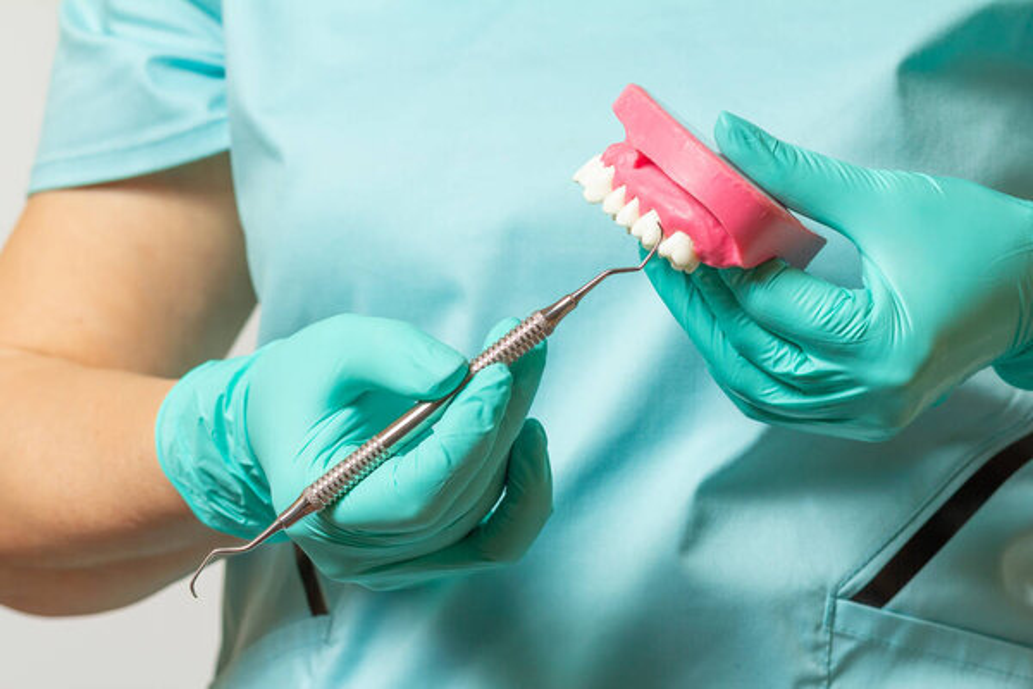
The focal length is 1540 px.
Relative to the camera, the metal dental probe sits at a depth of 17.3in.
In actual size, the bigger of the dental jaw model and the metal dental probe is the metal dental probe.
The distance from the camera to the dental jaw model is 16.8in.
